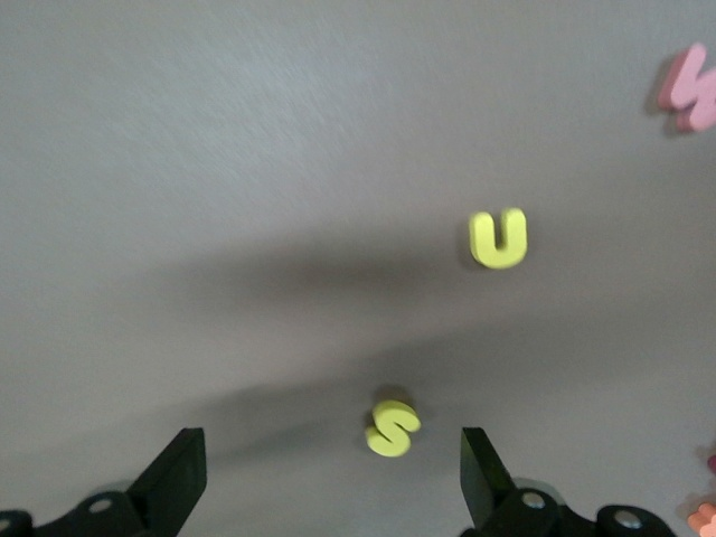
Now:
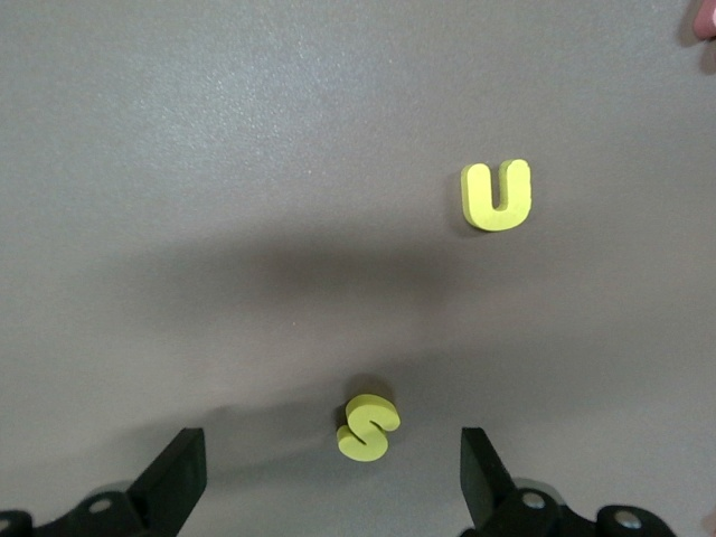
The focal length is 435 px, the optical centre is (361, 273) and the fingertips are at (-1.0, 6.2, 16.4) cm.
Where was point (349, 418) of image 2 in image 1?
[376, 420]
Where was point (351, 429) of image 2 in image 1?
[379, 429]
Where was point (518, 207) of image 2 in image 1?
[516, 249]
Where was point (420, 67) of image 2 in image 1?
[434, 134]
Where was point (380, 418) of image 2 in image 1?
[403, 421]
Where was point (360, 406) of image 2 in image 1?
[386, 411]
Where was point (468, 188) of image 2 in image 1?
[475, 233]
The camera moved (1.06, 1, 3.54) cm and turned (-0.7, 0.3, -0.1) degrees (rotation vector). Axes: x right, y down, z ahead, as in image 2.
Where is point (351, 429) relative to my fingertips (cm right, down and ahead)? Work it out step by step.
In image 1: (379, 429)
Lens distortion: small
Without the rotation = (379, 429) rotated by (0.7, -0.3, 0.1) degrees = (376, 423)
Disparity in x = 376 - 351 = 25 px
Pixels from centre = 376 - 361 = 15 px
Depth = (focal length * move right - pixels from centre * move ahead) / disparity = (435 * 1.06 - 15 * 3.54) / 25 = (461.1 - 53.1) / 25 = 408 / 25 = 16.3 cm
Right of the camera = (x - centre x) * depth / focal length = (351 - 361) * 16.3 / 435 = -0.4 cm
Down from the camera = (y - centre y) * depth / focal length = (429 - 273) * 16.3 / 435 = 5.8 cm
From the fingertips = (right, down, depth) - fingertips = (-0.4, 5.8, 16.3) - (-1.0, 6.2, 16.4) = (0.6, -0.4, -0.1) cm
Between the fingers? yes
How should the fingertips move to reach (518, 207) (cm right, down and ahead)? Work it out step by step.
In image 1: (516, 249)
Lens distortion: small
Without the rotation = (516, 249) rotated by (0.7, -0.3, 0.1) degrees = (514, 244)
Disparity in y = 244 - 207 = 37 px
Pixels from centre = 244 - 273 = -29 px
Depth = (focal length * move down - pixels from centre * move ahead) / disparity = (435 * 1 - (-29) * 3.54) / 37 = (435 - (-102.66)) / 37 = 537.66 / 37 = 14.5 cm
Right of the camera = (x - centre x) * depth / focal length = (518 - 361) * 14.5 / 435 = 5.2 cm
Down from the camera = (y - centre y) * depth / focal length = (207 - 273) * 14.5 / 435 = -2.2 cm
From the fingertips = (right, down, depth) - fingertips = (5.2, -2.2, 14.5) - (-1.0, 6.2, 16.4) = (6.2, -8.4, -1.9) cm
Between the fingers? no
